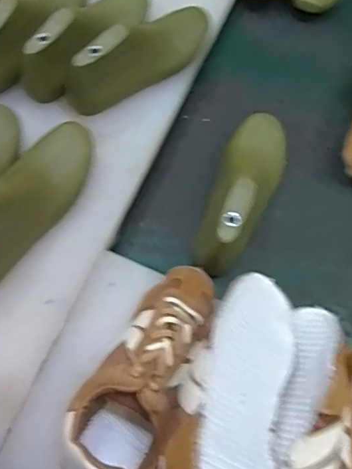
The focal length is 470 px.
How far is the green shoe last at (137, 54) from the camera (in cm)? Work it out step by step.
Opposite edges: (65, 91), (208, 17)
Real size: about 21.5 cm
Apparent size = sqrt((208 - 65)^2 + (91 - 17)^2) = 161 px
Distance from the camera = focal length * real size / apparent size = 470 * 21.5 / 161 = 62.8 cm
